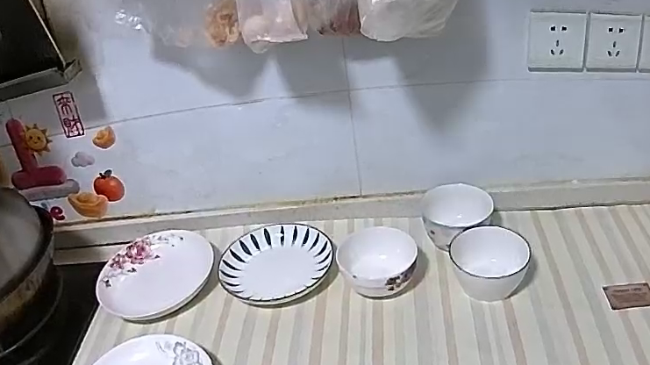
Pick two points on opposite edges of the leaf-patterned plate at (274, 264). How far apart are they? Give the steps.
Physical size ≈ 17.5 cm
Edge pixels: (219, 264), (331, 264)
Apparent size = 331 − 219 = 112 px
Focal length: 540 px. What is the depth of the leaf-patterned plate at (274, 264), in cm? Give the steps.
Depth = focal length × physical size / apparent size = 540 × 17.5 / 112 = 84.4 cm
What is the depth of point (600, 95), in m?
0.769
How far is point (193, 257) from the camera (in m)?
0.845
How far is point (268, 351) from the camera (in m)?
0.686
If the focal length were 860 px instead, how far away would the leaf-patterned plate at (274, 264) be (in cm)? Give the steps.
Depth = focal length × physical size / apparent size = 860 × 17.5 / 112 = 134.4 cm
